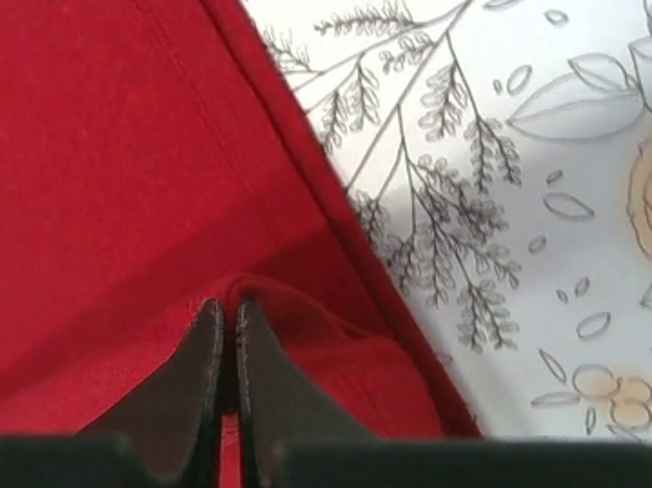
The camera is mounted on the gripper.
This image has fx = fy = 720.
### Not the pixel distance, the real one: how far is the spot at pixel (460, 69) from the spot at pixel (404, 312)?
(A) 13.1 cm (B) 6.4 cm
(B)

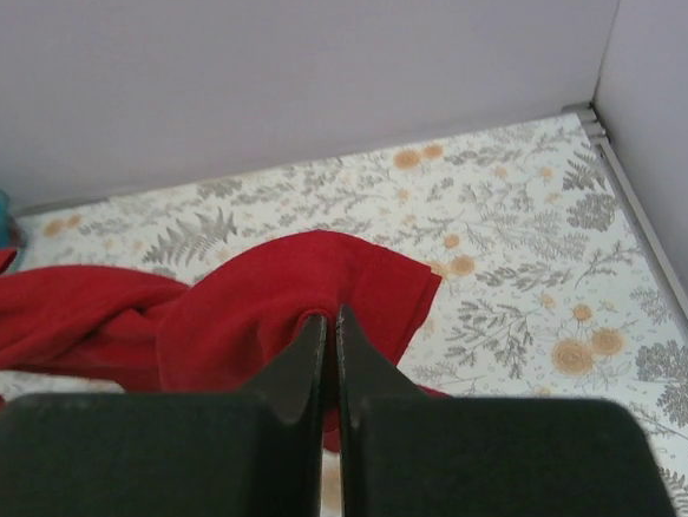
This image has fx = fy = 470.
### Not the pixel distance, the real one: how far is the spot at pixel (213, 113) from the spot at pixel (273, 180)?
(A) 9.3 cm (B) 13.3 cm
(B)

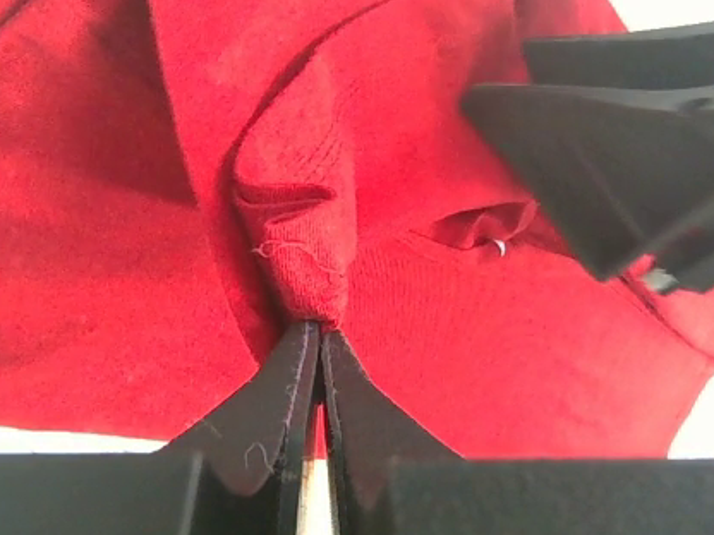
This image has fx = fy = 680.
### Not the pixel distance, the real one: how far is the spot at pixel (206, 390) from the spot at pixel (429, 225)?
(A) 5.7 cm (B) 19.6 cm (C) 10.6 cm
(C)

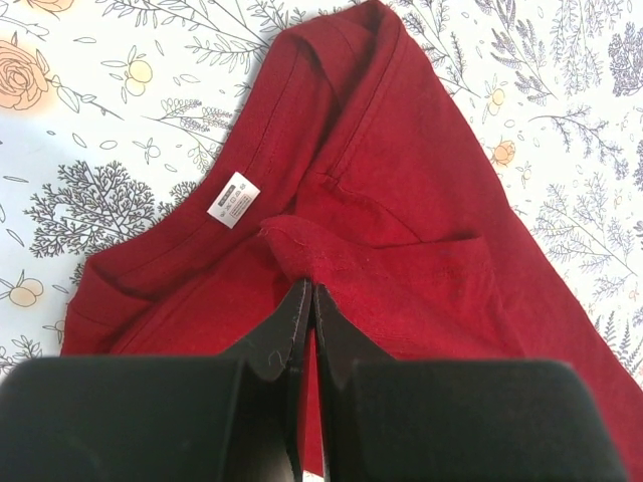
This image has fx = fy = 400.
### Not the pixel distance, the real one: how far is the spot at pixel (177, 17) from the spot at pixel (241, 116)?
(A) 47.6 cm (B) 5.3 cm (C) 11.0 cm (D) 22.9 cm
(B)

